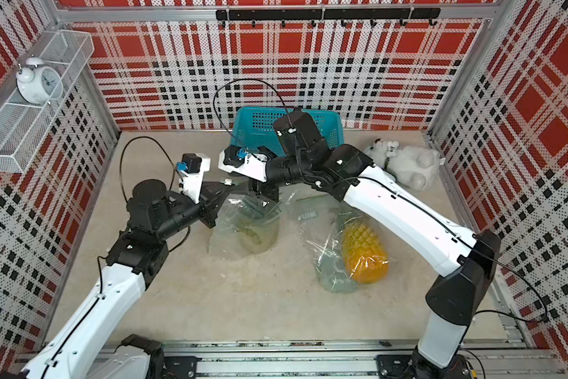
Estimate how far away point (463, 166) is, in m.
1.12
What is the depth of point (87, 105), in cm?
111.3
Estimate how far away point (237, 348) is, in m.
0.81
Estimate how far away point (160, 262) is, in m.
0.58
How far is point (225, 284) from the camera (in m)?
0.89
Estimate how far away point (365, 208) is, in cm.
51.7
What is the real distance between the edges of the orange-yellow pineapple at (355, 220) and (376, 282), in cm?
16.2
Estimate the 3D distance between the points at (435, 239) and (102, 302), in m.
0.48
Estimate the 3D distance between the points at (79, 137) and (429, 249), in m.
1.01
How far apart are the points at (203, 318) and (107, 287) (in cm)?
39.1
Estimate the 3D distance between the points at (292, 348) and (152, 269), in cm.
43.7
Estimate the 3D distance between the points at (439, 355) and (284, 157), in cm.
45.7
